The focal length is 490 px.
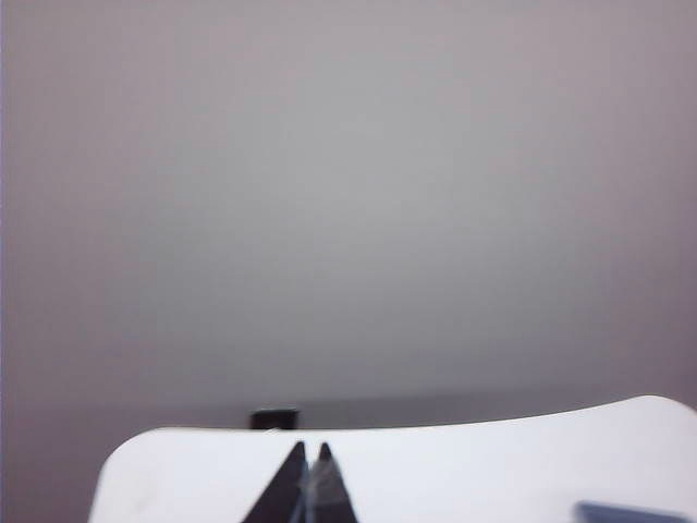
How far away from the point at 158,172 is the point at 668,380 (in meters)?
1.190

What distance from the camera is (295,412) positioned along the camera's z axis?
96.1 cm

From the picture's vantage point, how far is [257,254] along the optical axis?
0.801m

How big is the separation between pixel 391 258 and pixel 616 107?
18.18 inches

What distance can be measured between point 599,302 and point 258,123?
0.755 m

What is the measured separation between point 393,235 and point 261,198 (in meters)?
0.229

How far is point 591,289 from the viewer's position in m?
0.995

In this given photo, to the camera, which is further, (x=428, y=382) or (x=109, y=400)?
(x=428, y=382)

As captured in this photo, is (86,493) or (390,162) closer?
(390,162)

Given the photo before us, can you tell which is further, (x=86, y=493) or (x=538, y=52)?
(x=86, y=493)

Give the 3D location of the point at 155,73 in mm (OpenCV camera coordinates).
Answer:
(-277, -259, 680)

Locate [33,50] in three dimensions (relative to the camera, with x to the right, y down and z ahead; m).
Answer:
(-0.421, -0.275, 0.640)

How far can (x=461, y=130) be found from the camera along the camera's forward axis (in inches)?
31.64

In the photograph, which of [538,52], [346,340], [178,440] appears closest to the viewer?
[178,440]

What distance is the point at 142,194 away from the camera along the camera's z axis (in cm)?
73.7

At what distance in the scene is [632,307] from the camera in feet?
3.416

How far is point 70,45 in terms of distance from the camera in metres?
0.647

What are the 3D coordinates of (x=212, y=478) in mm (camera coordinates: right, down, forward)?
(-135, 201, 462)

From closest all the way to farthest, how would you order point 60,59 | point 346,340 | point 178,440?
point 178,440 → point 60,59 → point 346,340

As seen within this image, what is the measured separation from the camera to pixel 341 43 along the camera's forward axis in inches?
28.19

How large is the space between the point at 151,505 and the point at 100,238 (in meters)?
0.449

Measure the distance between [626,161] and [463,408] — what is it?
57.9 cm

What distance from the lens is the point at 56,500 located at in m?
0.922
